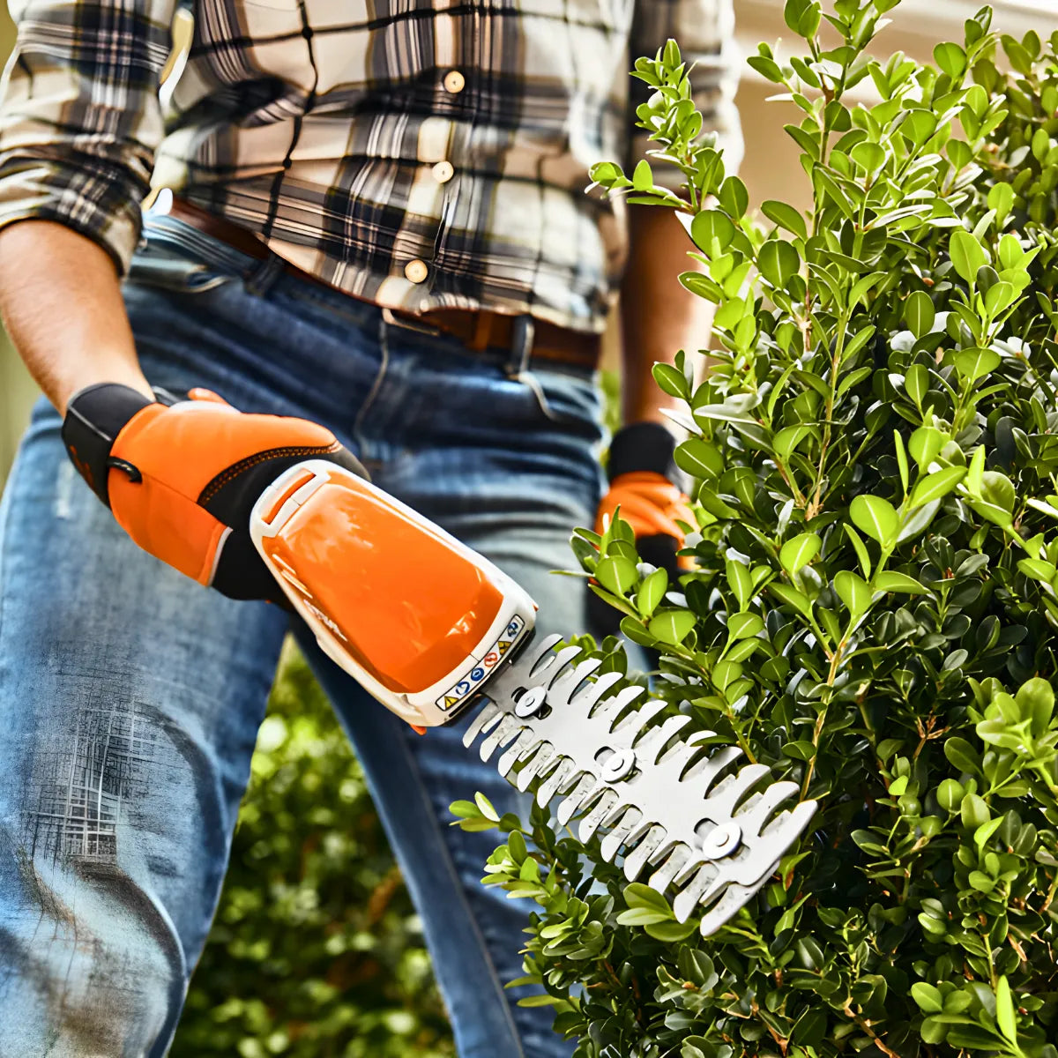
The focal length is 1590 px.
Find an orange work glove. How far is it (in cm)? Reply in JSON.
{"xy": [189, 476], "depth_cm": 91.8}
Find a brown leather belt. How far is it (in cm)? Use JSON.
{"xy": [435, 319], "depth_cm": 104.4}
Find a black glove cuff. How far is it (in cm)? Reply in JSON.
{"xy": [99, 428], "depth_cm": 95.6}
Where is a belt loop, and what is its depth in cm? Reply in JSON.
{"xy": [520, 345], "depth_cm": 106.4}
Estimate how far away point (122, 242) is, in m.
0.999
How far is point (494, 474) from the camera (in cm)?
109.5
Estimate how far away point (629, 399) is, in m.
1.153
